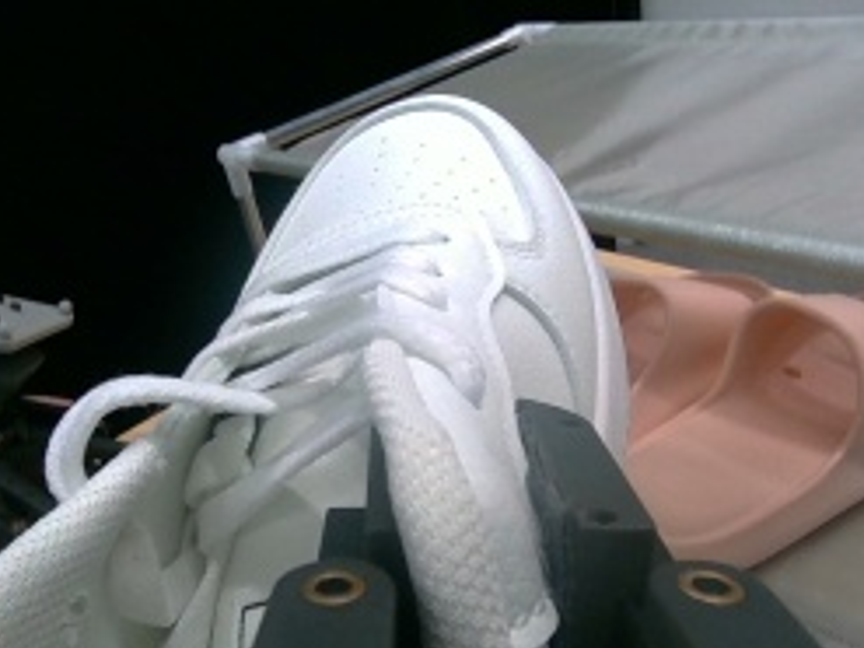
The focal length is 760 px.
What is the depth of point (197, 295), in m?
1.301
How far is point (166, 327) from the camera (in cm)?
128.1
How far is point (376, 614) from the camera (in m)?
0.068
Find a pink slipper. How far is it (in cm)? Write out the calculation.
Pixel: (792, 453)
Edge pixels: (745, 321), (856, 499)
Size in pixels = √((856 − 745)² + (499 − 321)²) = 210 px
Actual size ≈ 10.9 cm
Depth = focal length × actual size ÷ size in pixels = 760 × 10.9 ÷ 210 = 39.4 cm
